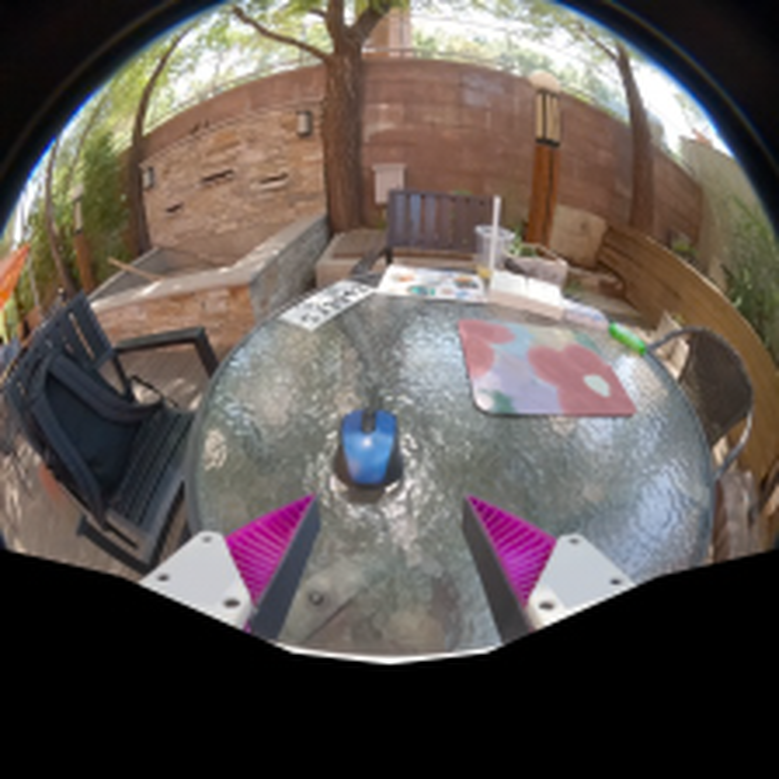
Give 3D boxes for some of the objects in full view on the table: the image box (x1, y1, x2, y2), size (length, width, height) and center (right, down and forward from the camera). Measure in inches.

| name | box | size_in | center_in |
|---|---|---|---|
| blue computer mouse | [334, 410, 403, 490] | [2.8, 2.3, 1.4] | [-0.6, 2.2, 10.6] |

